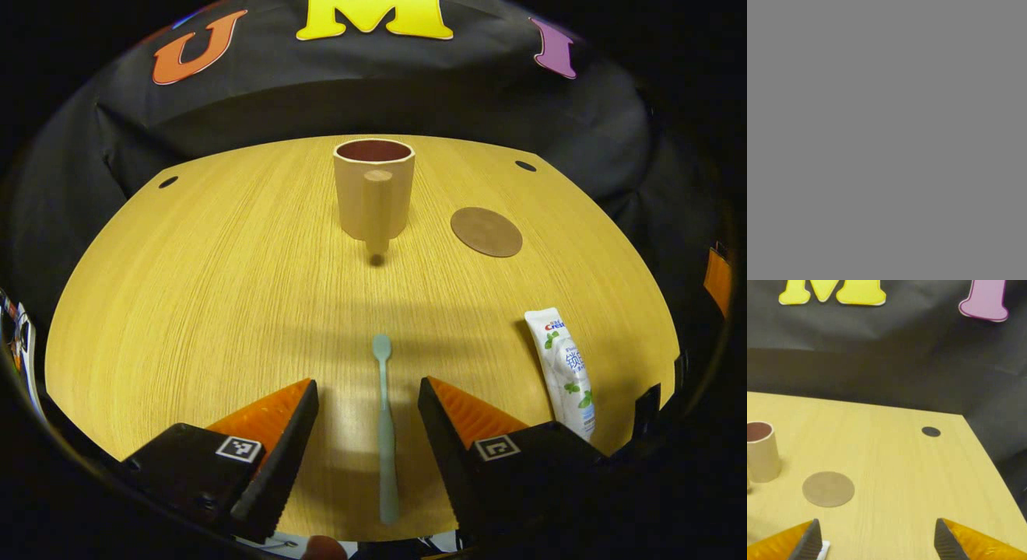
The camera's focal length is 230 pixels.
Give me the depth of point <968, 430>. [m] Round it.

0.65 m.

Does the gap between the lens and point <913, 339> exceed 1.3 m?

Nope.

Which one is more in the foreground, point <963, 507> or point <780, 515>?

Point <780, 515>.

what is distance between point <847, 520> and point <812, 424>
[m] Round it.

0.34 m.

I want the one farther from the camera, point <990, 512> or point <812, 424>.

Point <812, 424>.

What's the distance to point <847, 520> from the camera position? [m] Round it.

0.31 m.

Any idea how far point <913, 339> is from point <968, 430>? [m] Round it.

0.33 m.

